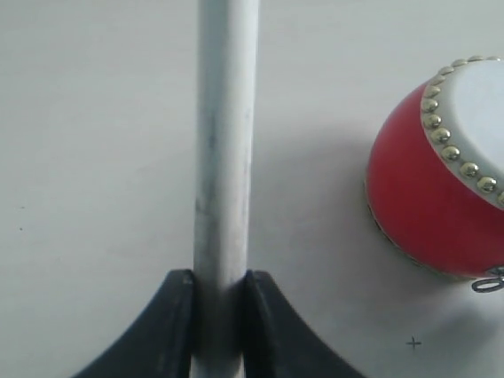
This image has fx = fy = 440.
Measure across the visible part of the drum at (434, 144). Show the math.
Actual span: about 12.7 cm
Endpoints: (434, 75), (434, 269)
Span in pixels = 269 - 75 = 194 px
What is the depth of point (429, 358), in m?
0.285
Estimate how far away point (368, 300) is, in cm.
30.0
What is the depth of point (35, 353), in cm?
25.7
